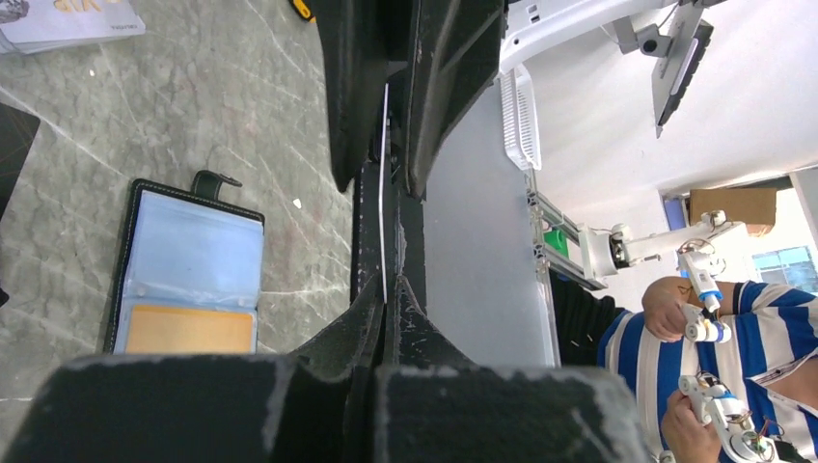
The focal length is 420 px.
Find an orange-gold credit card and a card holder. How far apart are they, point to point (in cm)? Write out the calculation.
Orange-gold credit card: pixel (169, 330), depth ~ 27.8 cm
Card holder: pixel (191, 246), depth ~ 30.3 cm
Gap in the image plane ~ 5.6 cm
Depth gap = 30.3 - 27.8 = 2.5 cm
Distance = sqrt(gap in the image plane**2 + depth gap**2) = sqrt(5.6**2 + 2.5**2) = 6.1 cm
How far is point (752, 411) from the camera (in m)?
0.928
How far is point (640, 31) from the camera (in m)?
0.795
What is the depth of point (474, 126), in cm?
77.0
